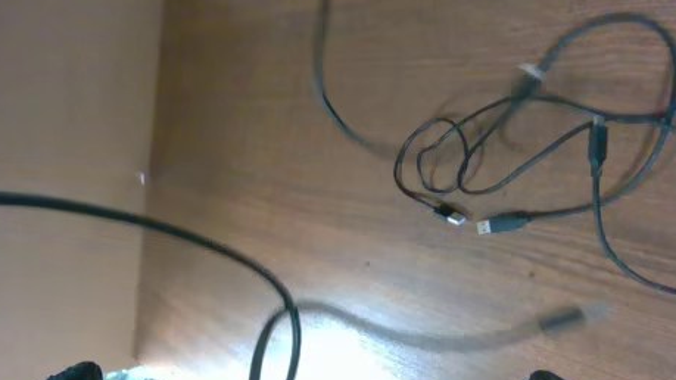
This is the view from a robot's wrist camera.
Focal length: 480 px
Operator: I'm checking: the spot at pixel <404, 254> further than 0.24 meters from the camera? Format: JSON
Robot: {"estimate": true}
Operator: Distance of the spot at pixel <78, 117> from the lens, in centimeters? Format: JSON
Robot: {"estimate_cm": 84.6}
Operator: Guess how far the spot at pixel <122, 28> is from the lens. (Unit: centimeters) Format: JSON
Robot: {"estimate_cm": 88.4}
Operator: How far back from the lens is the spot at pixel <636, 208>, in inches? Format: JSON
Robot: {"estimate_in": 14.7}
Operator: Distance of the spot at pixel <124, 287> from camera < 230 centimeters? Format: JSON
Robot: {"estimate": true}
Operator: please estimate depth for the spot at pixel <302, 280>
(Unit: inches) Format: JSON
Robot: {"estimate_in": 24.6}
